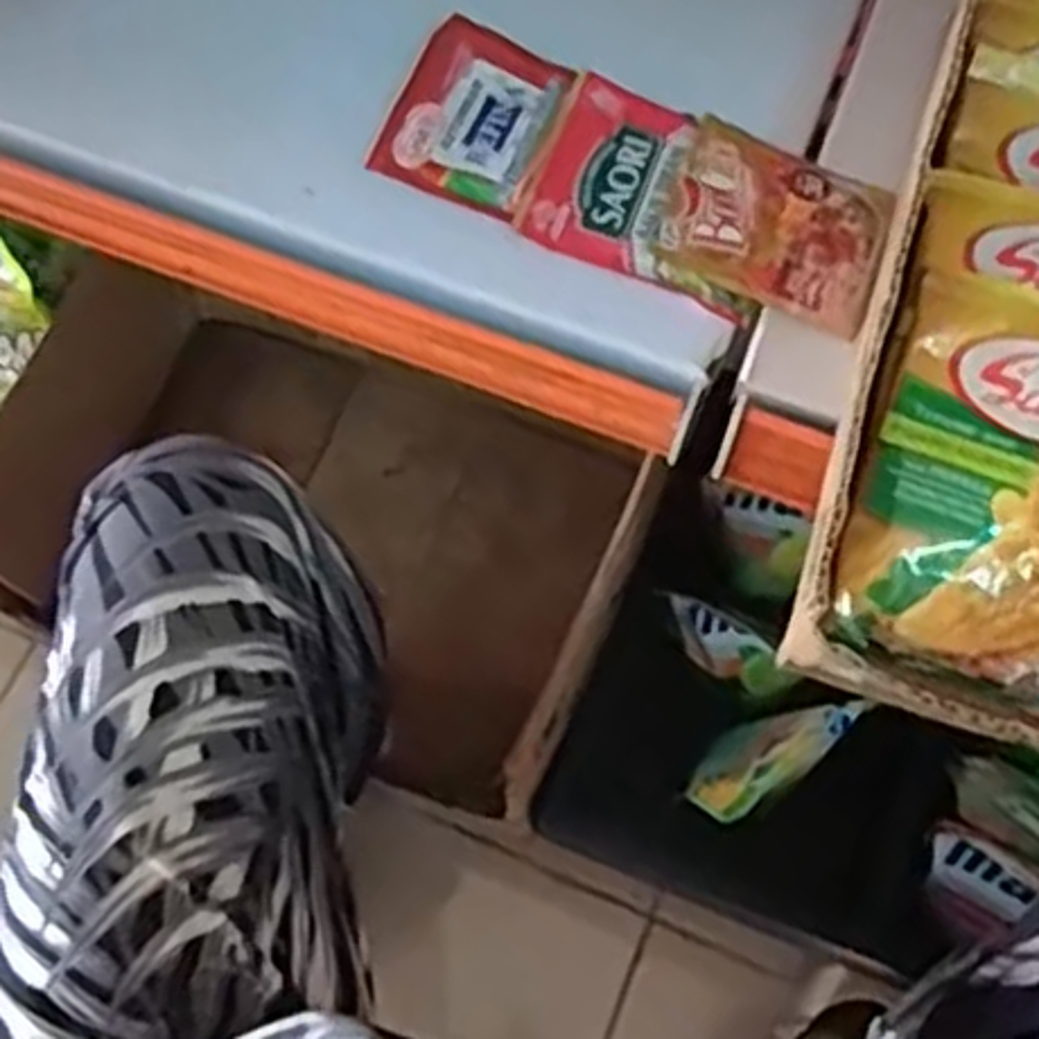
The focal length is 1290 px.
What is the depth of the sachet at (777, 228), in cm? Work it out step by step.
Edges: (676, 184), (877, 265)
Actual size: about 8.5 cm
Size in the image = sqrt((877 - 676)^2 + (265 - 184)^2) = 217 px
Distance from the camera = focal length * actual size / size in the image = 1290 * 8.5 / 217 = 50.5 cm
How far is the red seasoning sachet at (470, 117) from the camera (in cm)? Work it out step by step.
Edges: (506, 36), (432, 195)
Actual size: about 7.1 cm
Size in the image = sqrt((506 - 432)^2 + (195 - 36)^2) = 175 px
Distance from the camera = focal length * actual size / size in the image = 1290 * 7.1 / 175 = 52.3 cm
